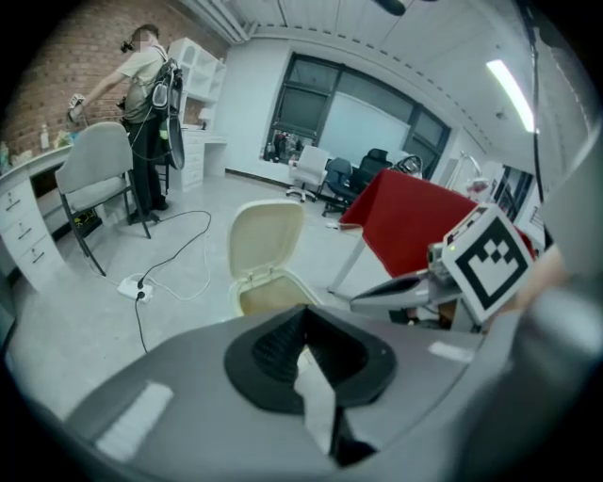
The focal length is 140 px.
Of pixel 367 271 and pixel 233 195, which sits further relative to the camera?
pixel 233 195

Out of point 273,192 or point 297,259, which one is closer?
point 297,259

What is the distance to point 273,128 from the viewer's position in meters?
2.248

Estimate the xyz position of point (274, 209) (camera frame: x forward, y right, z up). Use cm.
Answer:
(27.6, -5.4, 5.6)

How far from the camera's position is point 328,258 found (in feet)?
3.981

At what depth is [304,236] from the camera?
4.529 ft

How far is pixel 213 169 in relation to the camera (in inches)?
82.96

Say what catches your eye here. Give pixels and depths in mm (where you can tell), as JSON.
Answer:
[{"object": "person", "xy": [145, 95]}, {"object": "bin", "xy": [248, 296], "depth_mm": 372}, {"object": "grey chair", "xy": [95, 173]}]

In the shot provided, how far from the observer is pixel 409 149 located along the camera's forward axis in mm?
2231

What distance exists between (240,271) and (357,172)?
2170 mm

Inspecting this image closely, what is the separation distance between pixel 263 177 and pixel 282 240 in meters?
2.502

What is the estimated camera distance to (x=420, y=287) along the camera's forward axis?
0.401ft

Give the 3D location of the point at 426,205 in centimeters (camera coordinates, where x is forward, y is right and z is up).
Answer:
(28.0, 30.6, 7.9)

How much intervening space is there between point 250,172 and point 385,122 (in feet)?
9.195

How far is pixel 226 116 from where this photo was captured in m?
1.817

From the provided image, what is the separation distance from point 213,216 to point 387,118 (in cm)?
337.1

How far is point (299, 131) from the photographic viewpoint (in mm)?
2272

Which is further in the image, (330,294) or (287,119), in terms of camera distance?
(287,119)
